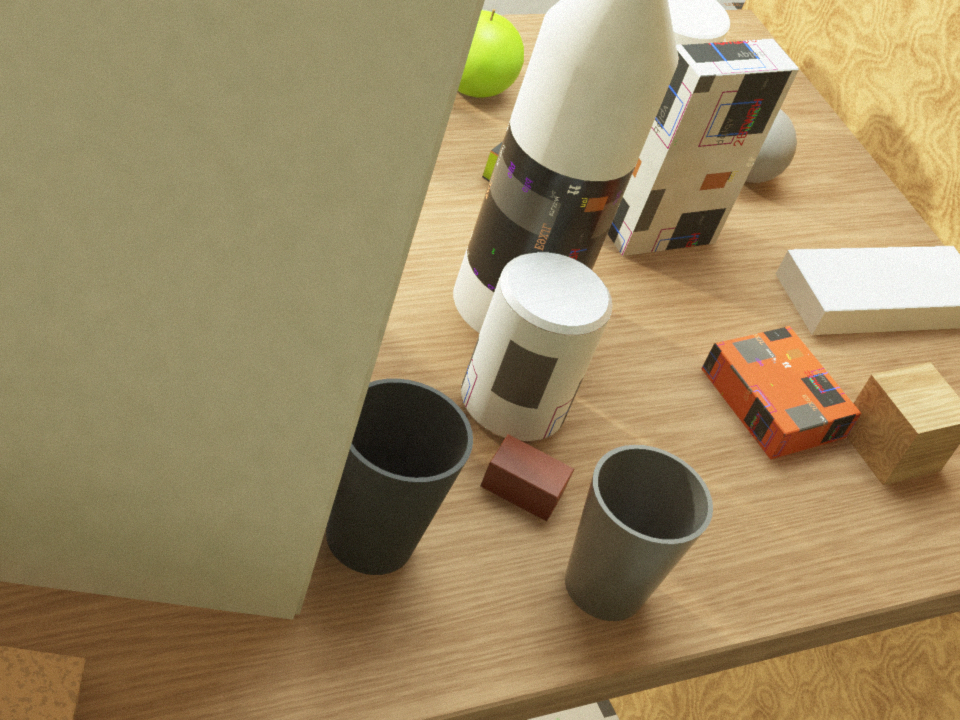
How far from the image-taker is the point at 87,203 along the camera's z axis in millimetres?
675

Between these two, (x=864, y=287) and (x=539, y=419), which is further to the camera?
(x=864, y=287)

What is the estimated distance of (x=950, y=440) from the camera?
1095mm

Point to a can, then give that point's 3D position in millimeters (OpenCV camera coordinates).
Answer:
(535, 346), at (35, -8, 974)

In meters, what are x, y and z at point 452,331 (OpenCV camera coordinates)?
(-0.019, -0.020, 1.098)

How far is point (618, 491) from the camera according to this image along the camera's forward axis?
951 millimetres

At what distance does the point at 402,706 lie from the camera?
2.870 ft

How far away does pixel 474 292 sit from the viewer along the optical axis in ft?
3.575

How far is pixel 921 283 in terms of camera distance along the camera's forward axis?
1.233m

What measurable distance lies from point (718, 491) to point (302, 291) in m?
0.434

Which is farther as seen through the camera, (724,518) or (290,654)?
(724,518)

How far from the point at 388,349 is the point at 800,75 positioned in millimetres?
593

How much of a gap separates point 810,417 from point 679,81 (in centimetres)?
25.4

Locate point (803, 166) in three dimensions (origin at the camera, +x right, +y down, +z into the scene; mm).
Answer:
(281, -168, 1356)

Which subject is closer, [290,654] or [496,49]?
[290,654]

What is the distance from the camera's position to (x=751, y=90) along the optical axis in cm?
112.3

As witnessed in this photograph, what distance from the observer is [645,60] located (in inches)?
37.19

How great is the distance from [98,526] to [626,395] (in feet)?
1.345
